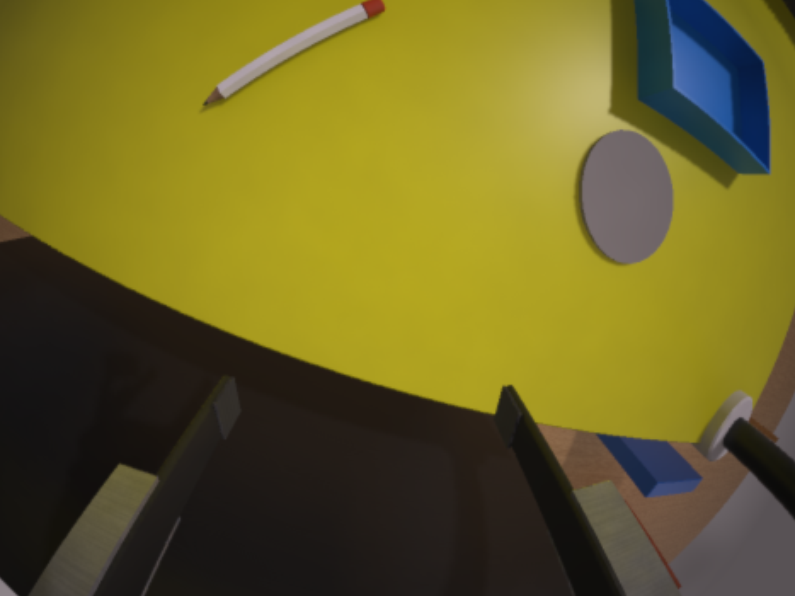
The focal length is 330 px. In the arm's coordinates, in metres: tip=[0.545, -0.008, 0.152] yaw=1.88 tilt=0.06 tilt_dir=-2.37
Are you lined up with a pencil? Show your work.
Pencil: pixel (297, 46)
Spot straight below the gripper: (373, 332)
Error right in the image ~ -0.048 m
Error up in the image ~ 0.162 m
Image right, in the arm's axes = (cos(yaw), sin(yaw)) = (cos(1.88), sin(1.88)) = (-0.304, 0.953)
Image up, in the arm's axes = (-sin(yaw), cos(yaw)) = (-0.953, -0.304)
Move = error right * image right + error up * image up = -0.048 * (-0.304, 0.953) + 0.162 * (-0.953, -0.304) = (-0.140, -0.095) m
New position = tip + move = (0.545, -0.008) + (-0.140, -0.095) = (0.405, -0.103) m
Length of the move = sqrt((-0.140)**2 + (-0.095)**2) = 0.169 m
Lined up (within 0.02 m)? 0.169 >= 0.02, so no
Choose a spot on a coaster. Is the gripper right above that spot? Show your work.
Coaster: pixel (625, 196)
Spot straight below the gripper: (373, 332)
Error right in the image ~ 0.156 m
Error up in the image ~ 0.093 m
Image right, in the arm's axes = (cos(yaw), sin(yaw)) = (cos(1.88), sin(1.88)) = (-0.304, 0.953)
Image up, in the arm's axes = (-sin(yaw), cos(yaw)) = (-0.953, -0.304)
Move = error right * image right + error up * image up = 0.156 * (-0.304, 0.953) + 0.093 * (-0.953, -0.304) = (-0.136, 0.120) m
New position = tip + move = (0.545, -0.008) + (-0.136, 0.120) = (0.409, 0.112) m
Length of the move = sqrt((-0.136)**2 + 0.120**2) = 0.181 m
Lined up (within 0.02 m)? 0.181 >= 0.02, so no
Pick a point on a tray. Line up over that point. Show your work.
Tray: pixel (678, 103)
Spot straight below the gripper: (373, 332)
Error right in the image ~ 0.189 m
Error up in the image ~ 0.161 m
Image right, in the arm's axes = (cos(yaw), sin(yaw)) = (cos(1.88), sin(1.88)) = (-0.304, 0.953)
Image up, in the arm's axes = (-sin(yaw), cos(yaw)) = (-0.953, -0.304)
Move = error right * image right + error up * image up = 0.189 * (-0.304, 0.953) + 0.161 * (-0.953, -0.304) = (-0.211, 0.131) m
New position = tip + move = (0.545, -0.008) + (-0.211, 0.131) = (0.334, 0.123) m
Length of the move = sqrt((-0.211)**2 + 0.131**2) = 0.248 m
Lined up to begin with (within 0.02 m)? 0.248 >= 0.02, so no
